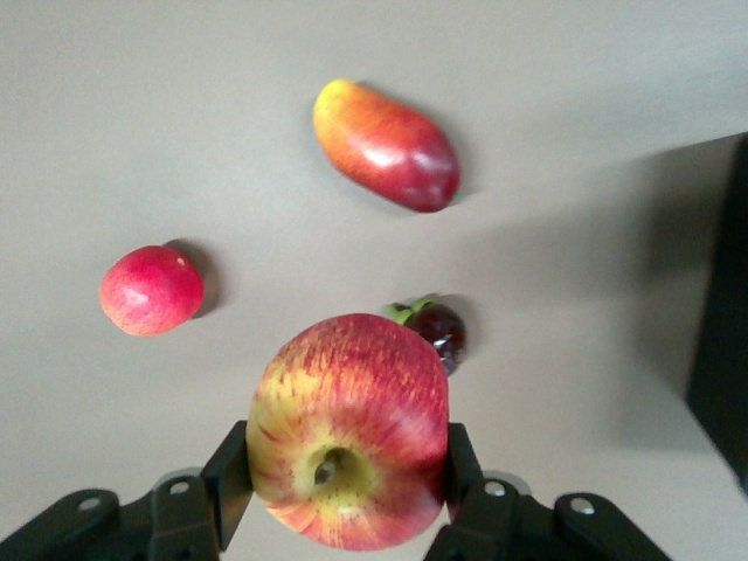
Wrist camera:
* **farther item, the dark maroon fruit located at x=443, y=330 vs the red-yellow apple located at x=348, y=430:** the dark maroon fruit
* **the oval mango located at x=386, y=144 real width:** 0.06m
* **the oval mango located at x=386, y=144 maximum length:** 0.12m
